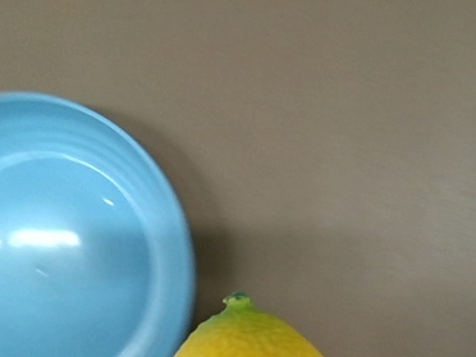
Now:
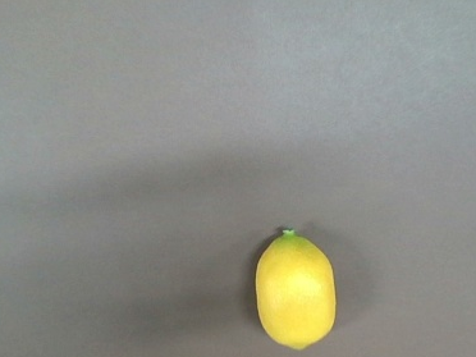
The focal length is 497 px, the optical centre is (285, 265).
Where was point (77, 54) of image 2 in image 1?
[437, 300]
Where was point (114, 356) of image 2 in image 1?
out of view
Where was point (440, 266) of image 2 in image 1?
out of view
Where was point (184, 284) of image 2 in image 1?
out of view
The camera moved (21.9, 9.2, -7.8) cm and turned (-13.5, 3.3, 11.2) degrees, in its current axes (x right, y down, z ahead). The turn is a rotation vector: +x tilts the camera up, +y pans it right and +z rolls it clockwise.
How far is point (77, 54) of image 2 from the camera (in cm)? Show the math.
Same point in image 1: (437, 300)
Lens distortion: small
Without the rotation = (437, 300) rotated by (13.5, -3.3, -11.2) degrees = (401, 155)
Parallax in x = 401 - 77 = 324 px
Pixels from centre = 401 - 285 = 116 px
Depth = (focal length × move right - pixels from centre × move ahead) / parallax = (497 × 21.9 - 116 × (-7.8)) / 324 = (10884.3 - (-904.8)) / 324 = 11789.1 / 324 = 36.4 cm
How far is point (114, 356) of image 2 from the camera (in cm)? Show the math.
Same point in image 1: out of view, so can't triangulate
Depth by eye ≈ 43.2 cm
